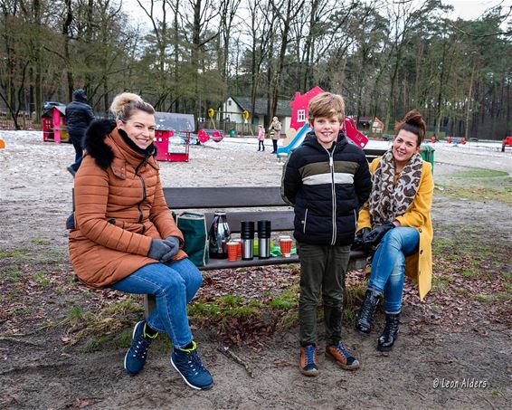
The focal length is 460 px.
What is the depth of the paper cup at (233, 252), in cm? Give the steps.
Edge pixels: (232, 241), (232, 261)
Physical span ≈ 14.0 cm
Apparent span = 261 − 241 = 20 px
Depth = focal length × physical span ÷ apparent span = 460 × 14.0 ÷ 20 = 322.0 cm
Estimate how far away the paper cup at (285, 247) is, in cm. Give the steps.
Edge pixels: (285, 236), (285, 257)
Physical span ≈ 15.9 cm
Apparent span = 257 − 236 = 21 px
Depth = focal length × physical span ÷ apparent span = 460 × 15.9 ÷ 21 = 348.3 cm
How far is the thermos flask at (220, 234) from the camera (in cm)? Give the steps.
Edge pixels: (219, 210), (219, 258)
Physical span ≈ 35.0 cm
Apparent span = 258 − 210 = 48 px
Depth = focal length × physical span ÷ apparent span = 460 × 35.0 ÷ 48 = 335.4 cm
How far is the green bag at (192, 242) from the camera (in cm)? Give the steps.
Edge pixels: (185, 211), (203, 266)
Physical span ≈ 38.2 cm
Apparent span = √((203 − 185)² + (266 − 211)²) = 58 px
Depth = focal length × physical span ÷ apparent span = 460 × 38.2 ÷ 58 = 303.0 cm
